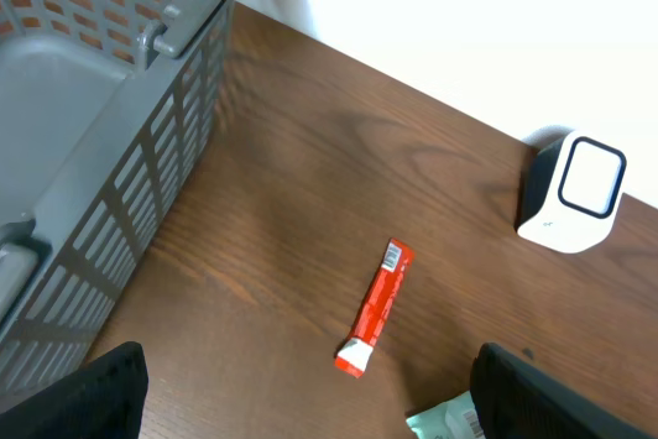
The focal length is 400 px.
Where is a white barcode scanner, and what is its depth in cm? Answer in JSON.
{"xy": [576, 173], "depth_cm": 45.6}
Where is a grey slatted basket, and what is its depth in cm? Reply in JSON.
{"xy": [84, 217], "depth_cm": 14.0}
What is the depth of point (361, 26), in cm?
50.1
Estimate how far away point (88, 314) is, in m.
0.271
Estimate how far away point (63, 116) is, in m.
0.413
